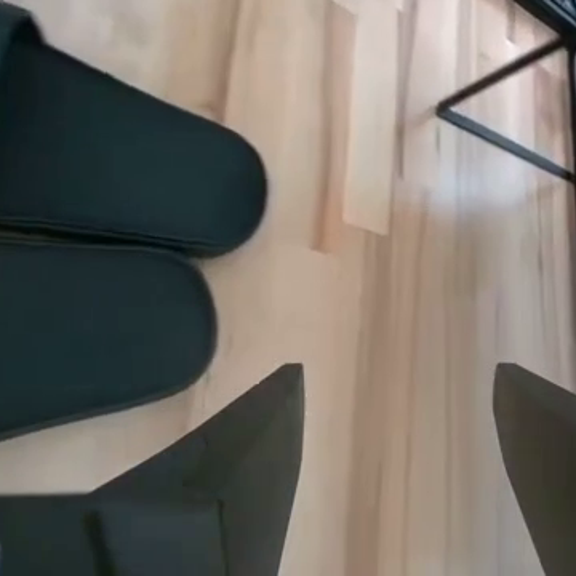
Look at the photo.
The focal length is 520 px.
Looking at this photo, which direction (right or left) should the gripper shift to line up with the black slide at (21, 335)?
Answer: left
If the gripper were moved 20 cm forward, would its fingertips pass beyond the black slide at (21, 335)? Yes or no?
Answer: Yes
